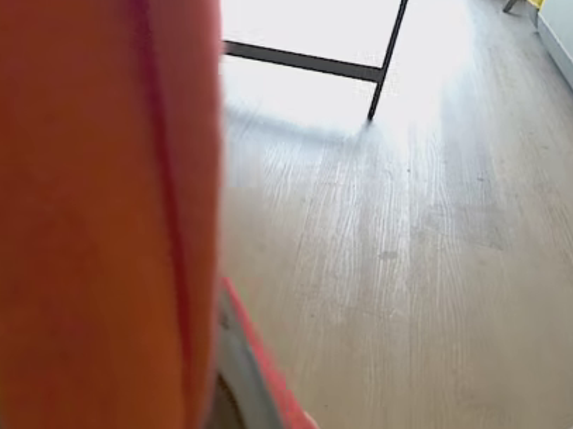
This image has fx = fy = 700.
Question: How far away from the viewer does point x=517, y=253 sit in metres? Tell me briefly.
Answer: I'd estimate 1.33 m.

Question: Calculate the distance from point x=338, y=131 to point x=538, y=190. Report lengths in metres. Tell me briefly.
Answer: 0.42 m

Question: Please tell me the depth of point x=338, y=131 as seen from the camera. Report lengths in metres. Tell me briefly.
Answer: Somewhere near 1.66 m.

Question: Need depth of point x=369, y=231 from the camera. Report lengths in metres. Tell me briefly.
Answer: It's about 1.30 m away.

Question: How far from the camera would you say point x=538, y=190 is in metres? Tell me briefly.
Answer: The camera is 1.58 m from point x=538, y=190.

